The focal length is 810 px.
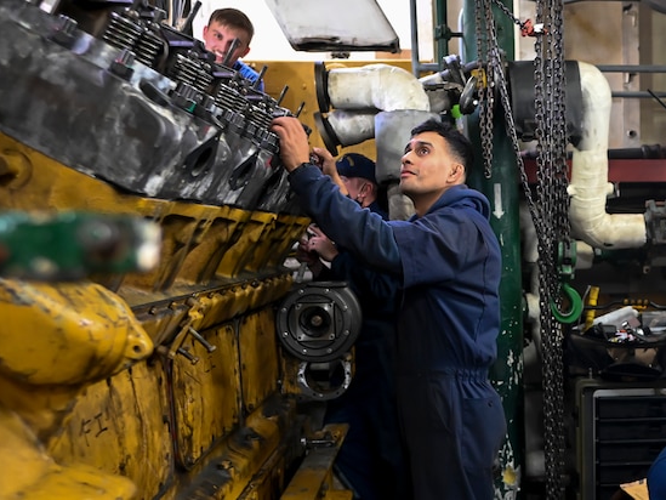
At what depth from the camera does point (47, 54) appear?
1.09m

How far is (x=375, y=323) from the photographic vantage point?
3094mm

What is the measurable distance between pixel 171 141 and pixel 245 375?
1149 mm

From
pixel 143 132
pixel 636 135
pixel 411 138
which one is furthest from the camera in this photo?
pixel 636 135

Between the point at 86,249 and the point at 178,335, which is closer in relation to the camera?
the point at 86,249

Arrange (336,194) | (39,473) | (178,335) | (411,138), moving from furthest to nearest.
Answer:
(411,138) > (336,194) > (178,335) > (39,473)

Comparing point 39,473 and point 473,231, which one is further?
point 473,231

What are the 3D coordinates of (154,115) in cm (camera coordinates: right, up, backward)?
(-28, 21, -128)

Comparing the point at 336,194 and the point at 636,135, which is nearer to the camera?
the point at 336,194

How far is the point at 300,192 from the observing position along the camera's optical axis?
216 centimetres

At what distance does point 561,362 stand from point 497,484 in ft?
1.93

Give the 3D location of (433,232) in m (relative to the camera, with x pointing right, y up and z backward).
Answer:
(0.28, 0.05, -2.27)

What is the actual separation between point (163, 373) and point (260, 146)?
63 centimetres

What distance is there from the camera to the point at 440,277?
7.60 ft

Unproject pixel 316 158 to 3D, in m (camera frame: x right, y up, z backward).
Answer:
(-0.06, 0.30, -2.64)

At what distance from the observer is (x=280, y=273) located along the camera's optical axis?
281 centimetres

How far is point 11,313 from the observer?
93 centimetres

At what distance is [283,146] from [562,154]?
4.21 ft

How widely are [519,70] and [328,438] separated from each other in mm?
1625

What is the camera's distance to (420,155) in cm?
261

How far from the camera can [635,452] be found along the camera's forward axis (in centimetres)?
337

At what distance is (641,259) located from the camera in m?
3.87

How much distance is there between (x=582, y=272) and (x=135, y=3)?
344cm
